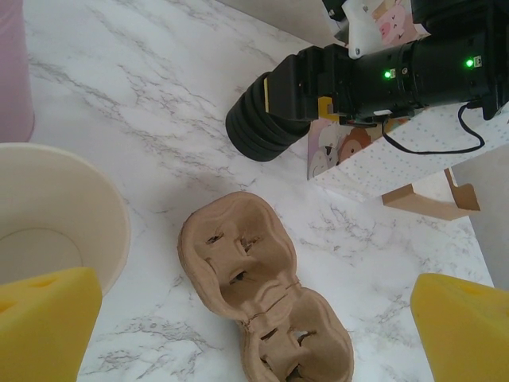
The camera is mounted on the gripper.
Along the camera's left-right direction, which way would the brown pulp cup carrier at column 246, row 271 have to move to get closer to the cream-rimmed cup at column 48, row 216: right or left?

Left.

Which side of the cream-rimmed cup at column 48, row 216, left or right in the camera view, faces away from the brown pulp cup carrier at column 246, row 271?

Left.

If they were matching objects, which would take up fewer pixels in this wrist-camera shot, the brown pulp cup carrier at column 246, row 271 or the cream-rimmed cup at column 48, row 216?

The brown pulp cup carrier.

